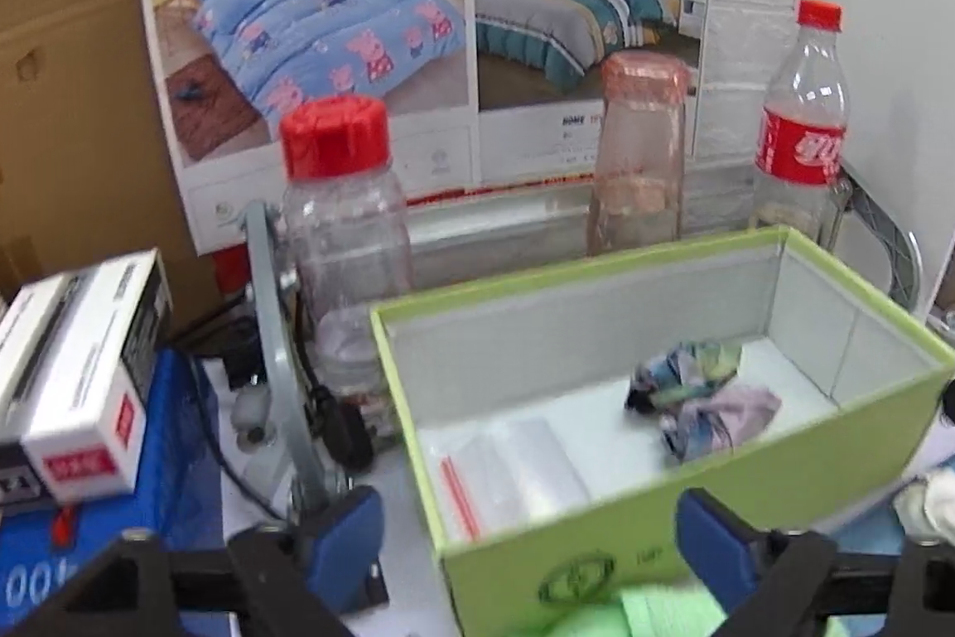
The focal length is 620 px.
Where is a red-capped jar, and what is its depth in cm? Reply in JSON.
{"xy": [344, 227], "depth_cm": 29.8}
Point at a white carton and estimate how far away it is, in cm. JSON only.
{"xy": [62, 384], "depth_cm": 21.1}
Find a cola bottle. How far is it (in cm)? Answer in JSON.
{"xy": [799, 127], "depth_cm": 36.8}
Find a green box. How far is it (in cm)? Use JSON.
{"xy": [622, 544], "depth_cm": 23.7}
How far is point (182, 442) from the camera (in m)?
0.28
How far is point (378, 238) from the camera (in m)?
0.31
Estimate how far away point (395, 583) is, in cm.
28.4
